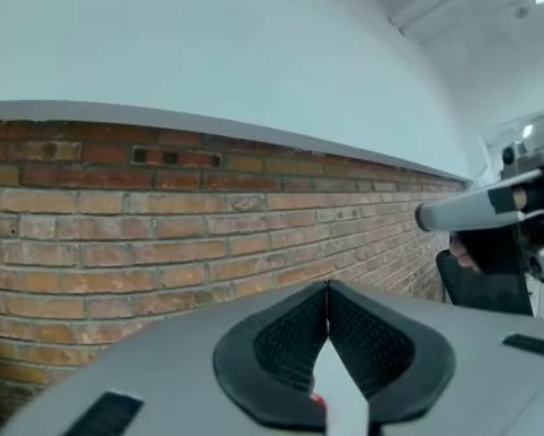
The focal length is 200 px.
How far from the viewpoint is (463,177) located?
4.763ft

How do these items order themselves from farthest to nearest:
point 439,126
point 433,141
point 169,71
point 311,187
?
1. point 439,126
2. point 433,141
3. point 311,187
4. point 169,71

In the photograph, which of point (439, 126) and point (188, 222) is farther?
point (439, 126)

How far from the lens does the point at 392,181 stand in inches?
35.73

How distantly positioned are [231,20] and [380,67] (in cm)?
81.8

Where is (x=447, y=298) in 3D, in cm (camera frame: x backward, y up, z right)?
(-112.8, -70.6, 132.1)

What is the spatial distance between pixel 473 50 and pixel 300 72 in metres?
3.17

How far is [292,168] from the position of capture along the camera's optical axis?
2.088 feet

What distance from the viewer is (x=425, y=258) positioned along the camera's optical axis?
1027mm

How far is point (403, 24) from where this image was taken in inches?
37.90

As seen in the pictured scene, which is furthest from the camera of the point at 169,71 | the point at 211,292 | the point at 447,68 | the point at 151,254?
the point at 447,68

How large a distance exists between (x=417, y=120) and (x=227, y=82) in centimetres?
114.2

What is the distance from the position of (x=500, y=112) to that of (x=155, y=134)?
3654 mm

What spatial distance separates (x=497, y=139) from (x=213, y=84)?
15.175 feet

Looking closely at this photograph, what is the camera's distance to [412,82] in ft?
3.14

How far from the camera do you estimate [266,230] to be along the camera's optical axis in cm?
58.7

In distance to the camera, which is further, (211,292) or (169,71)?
(211,292)

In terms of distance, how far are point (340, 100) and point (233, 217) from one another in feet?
1.68

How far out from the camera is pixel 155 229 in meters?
0.46

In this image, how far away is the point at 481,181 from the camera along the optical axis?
1.73 metres

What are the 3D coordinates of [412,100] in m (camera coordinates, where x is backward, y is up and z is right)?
(-0.901, 0.749, 0.860)

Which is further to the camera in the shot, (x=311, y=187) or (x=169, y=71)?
(x=311, y=187)

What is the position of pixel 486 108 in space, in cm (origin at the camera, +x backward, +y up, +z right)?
(-144.0, 151.0, 294.3)
